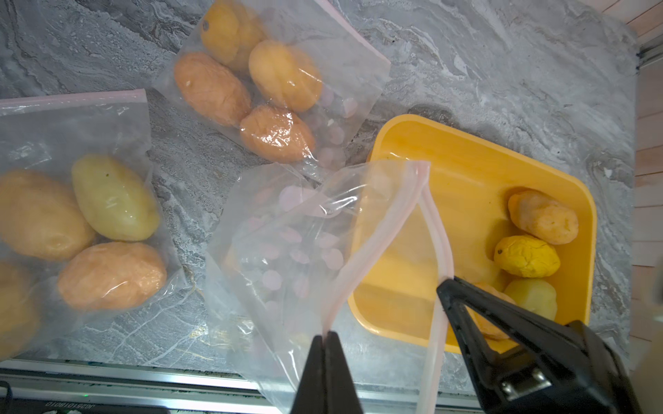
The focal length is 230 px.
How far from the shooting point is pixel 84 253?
226mm

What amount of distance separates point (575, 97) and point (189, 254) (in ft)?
2.292

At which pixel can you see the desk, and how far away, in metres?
[501, 71], 0.402 metres

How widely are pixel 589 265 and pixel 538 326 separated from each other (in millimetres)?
292

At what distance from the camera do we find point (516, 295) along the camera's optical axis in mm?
340

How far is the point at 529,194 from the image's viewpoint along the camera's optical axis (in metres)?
0.348

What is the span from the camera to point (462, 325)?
165 millimetres

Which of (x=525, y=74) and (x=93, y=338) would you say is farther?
(x=525, y=74)

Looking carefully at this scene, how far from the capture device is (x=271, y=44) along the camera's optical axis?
9.68 inches

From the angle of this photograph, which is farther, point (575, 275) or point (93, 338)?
point (575, 275)

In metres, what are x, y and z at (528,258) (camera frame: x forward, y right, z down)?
(0.325, 0.286, 0.062)

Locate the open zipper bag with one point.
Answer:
(287, 250)

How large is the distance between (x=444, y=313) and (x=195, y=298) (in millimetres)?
271

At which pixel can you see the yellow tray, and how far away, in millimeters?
(448, 172), 360 millimeters

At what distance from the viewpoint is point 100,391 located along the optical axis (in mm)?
257

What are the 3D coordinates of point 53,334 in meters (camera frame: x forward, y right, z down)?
(0.253, -0.298, 0.126)

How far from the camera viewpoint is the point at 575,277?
13.14 inches

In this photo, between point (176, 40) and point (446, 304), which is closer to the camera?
point (446, 304)

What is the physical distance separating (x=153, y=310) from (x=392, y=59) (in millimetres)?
459

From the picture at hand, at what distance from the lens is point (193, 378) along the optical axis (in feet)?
0.910
